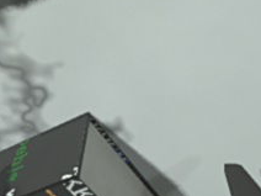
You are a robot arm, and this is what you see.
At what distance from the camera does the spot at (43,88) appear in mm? around 160 mm
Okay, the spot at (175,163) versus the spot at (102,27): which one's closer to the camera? the spot at (102,27)
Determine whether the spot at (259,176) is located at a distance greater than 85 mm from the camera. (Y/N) Y
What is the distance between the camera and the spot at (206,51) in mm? around 146 mm
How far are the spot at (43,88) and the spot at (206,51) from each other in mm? around 63 mm
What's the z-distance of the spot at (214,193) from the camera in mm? around 194 mm
